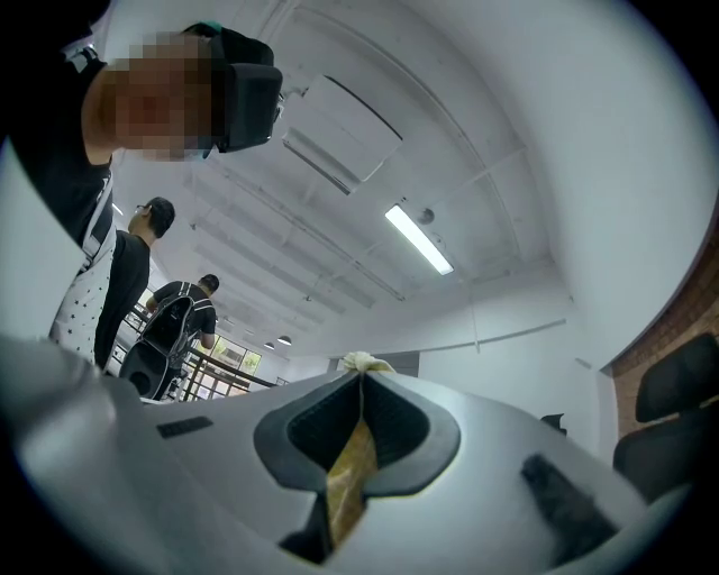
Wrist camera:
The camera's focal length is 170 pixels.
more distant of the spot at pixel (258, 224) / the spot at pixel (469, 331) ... spot at pixel (258, 224)
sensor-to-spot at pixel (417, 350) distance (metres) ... 2.91
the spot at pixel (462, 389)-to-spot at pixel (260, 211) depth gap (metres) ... 0.87
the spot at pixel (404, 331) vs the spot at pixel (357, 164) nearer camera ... spot at pixel (357, 164)
